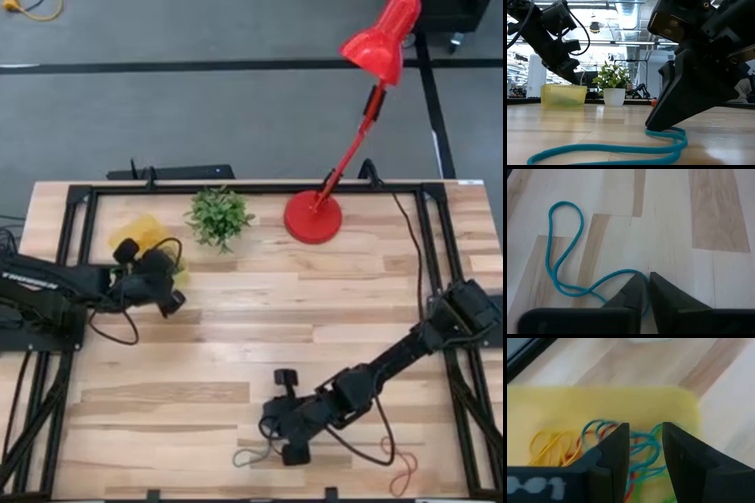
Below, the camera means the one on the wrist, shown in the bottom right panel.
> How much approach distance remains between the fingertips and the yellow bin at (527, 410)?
9.4 centimetres
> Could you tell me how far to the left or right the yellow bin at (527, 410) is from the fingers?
12.1 centimetres left
